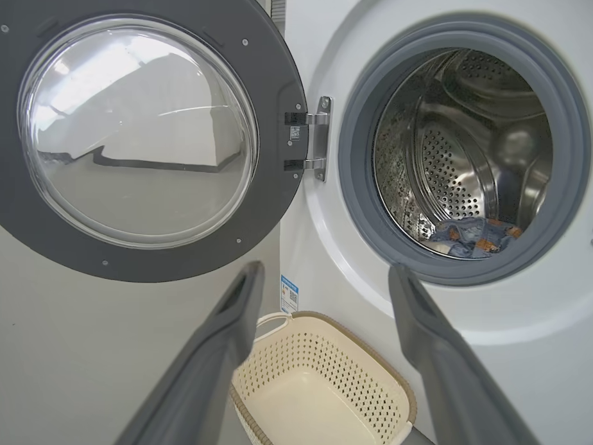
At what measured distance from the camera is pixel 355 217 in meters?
0.528

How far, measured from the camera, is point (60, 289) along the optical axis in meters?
0.807

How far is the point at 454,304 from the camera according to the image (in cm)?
42.3

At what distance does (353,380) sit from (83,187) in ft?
1.722

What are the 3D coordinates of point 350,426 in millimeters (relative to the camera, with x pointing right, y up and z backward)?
(96, -362, -551)

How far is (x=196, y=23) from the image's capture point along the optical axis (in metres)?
0.389

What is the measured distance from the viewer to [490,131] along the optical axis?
629 millimetres

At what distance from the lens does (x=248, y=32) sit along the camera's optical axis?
0.412 meters

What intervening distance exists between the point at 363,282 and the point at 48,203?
18.55 inches

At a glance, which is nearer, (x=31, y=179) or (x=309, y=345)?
(x=31, y=179)

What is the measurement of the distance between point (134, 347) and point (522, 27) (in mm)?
845

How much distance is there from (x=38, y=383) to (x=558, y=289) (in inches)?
34.48

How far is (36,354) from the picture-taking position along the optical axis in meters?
0.678

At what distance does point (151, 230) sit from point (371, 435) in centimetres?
49.5

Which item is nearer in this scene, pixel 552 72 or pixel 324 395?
pixel 552 72

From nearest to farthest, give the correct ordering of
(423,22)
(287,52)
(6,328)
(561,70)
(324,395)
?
(561,70) < (423,22) < (287,52) < (324,395) < (6,328)

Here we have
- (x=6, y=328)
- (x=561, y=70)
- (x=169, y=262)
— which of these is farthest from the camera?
(x=6, y=328)

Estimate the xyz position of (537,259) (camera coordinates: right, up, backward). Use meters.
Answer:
(0.273, -0.042, -0.335)

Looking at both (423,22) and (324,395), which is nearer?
(423,22)

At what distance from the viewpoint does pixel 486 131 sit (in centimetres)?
63.4

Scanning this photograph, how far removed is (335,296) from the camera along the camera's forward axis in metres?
0.594

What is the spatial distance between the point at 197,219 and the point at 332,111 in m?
0.274

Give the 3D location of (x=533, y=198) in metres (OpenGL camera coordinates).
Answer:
(0.470, 0.047, -0.586)
